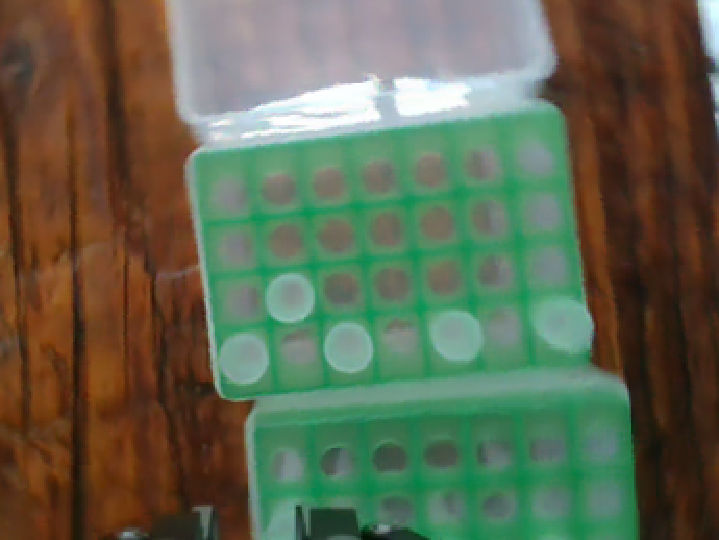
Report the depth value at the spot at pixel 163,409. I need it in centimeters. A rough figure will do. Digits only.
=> 44
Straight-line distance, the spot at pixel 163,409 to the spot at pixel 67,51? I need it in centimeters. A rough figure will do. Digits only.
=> 18
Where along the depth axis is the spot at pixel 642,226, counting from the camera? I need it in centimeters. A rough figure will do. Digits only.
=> 45
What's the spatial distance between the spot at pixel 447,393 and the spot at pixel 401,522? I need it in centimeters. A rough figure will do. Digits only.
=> 4
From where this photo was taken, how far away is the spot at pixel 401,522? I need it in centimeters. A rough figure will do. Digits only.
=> 31
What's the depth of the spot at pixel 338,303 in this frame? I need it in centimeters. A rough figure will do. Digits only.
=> 31
